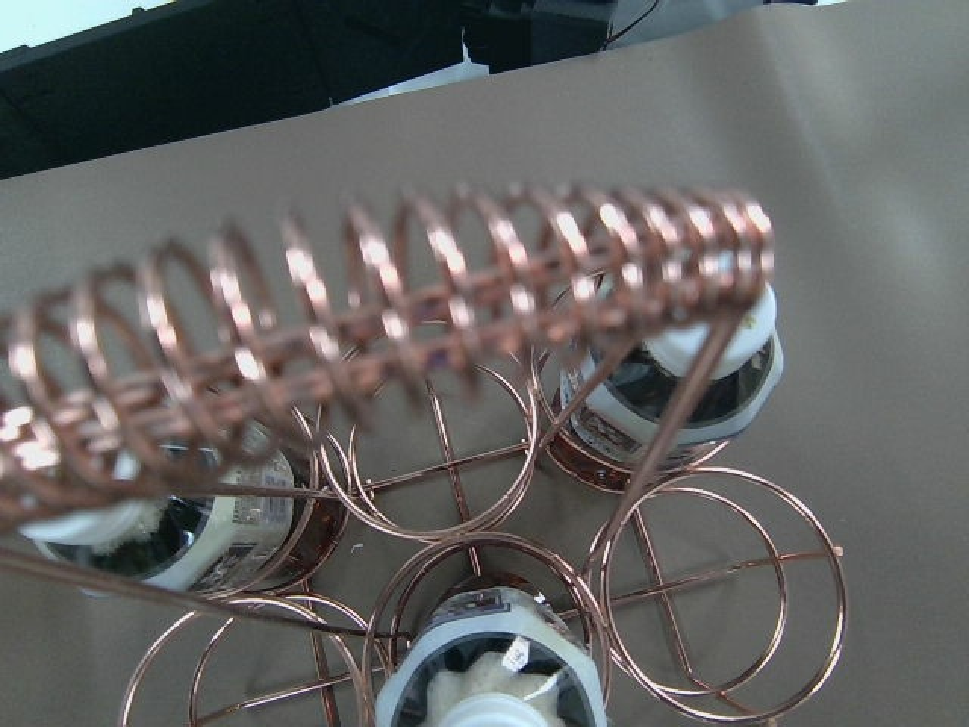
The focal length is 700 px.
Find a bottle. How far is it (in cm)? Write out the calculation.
Pixel: (492, 659)
Edge pixels: (406, 656), (589, 656)
Span in the image = 589 - 406 = 183 px
True span ~ 5.1 cm
Distance from the camera = focal length * true span / span in the image = 700 * 5.1 / 183 = 19.5 cm
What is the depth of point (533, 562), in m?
0.36
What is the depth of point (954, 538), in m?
0.36
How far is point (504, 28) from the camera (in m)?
0.47
